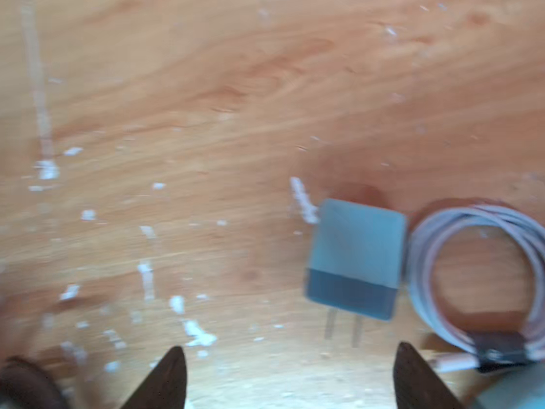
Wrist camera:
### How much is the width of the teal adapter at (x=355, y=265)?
0.042 m

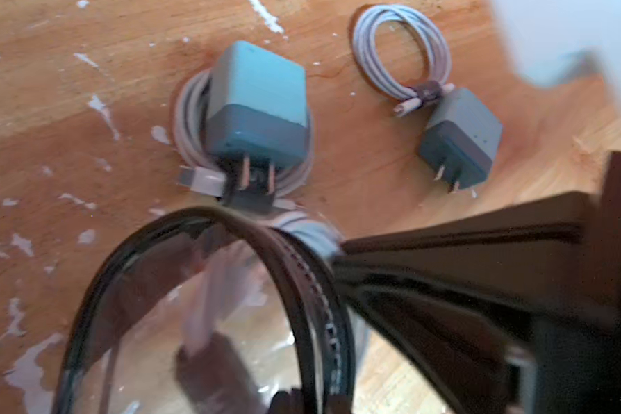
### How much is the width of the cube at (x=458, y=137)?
0.046 m

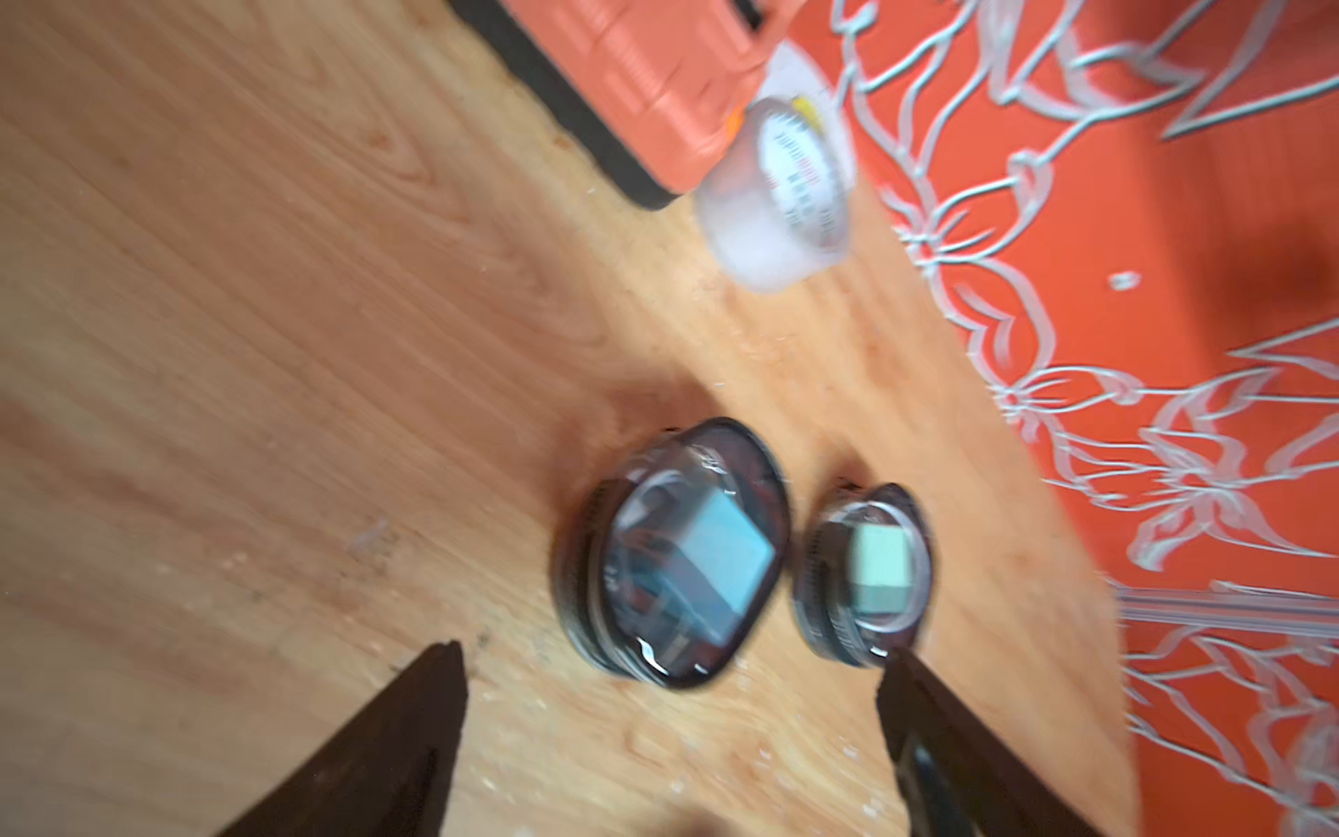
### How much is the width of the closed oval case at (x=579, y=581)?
0.083 m

